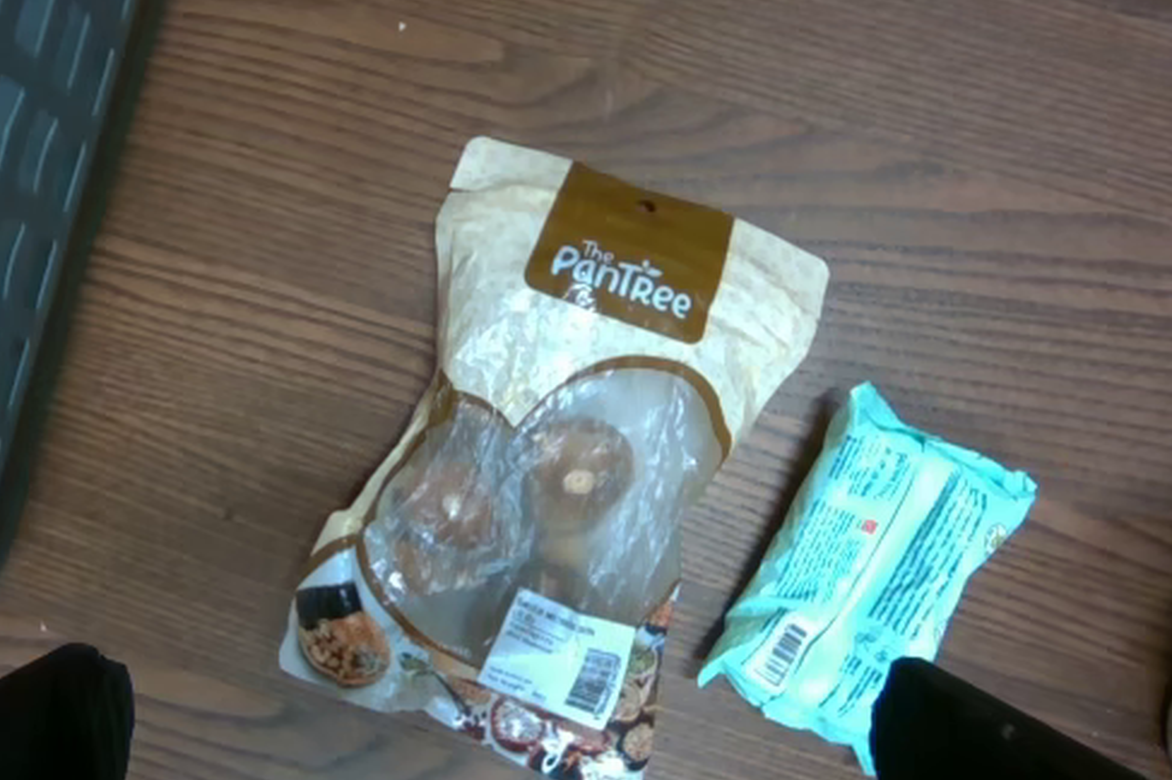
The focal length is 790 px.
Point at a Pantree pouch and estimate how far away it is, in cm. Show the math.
Location: (626, 306)
Edges: (452, 724), (656, 194)
Size in the image = √((656 − 452)² + (724 − 194)²) = 568 px
True size ≈ 21.6 cm
Depth = focal length × true size / size in the image = 790 × 21.6 / 568 = 30.0 cm
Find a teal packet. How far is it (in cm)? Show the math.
Location: (910, 506)
Edges: (782, 723), (944, 441)
Size in the image = √((944 − 782)² + (723 − 441)²) = 325 px
True size ≈ 12.1 cm
Depth = focal length × true size / size in the image = 790 × 12.1 / 325 = 29.4 cm
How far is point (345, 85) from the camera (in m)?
0.324
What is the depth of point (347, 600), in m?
0.283
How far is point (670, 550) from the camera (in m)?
0.281
